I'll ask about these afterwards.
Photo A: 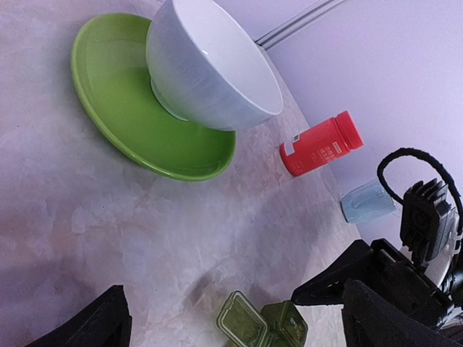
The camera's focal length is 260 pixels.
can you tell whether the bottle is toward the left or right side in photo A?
right
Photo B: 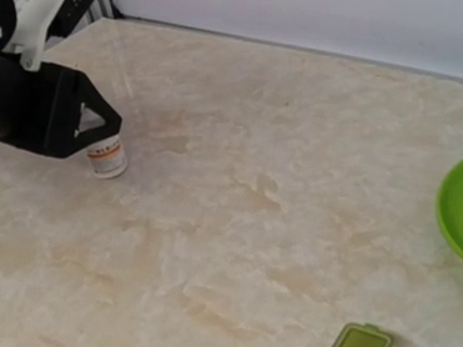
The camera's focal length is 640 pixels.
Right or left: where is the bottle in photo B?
left
